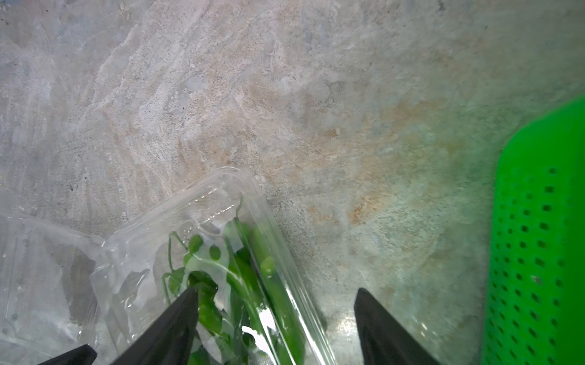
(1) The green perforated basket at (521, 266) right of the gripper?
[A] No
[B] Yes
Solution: B
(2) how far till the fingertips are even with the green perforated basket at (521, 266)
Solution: 1.9 cm
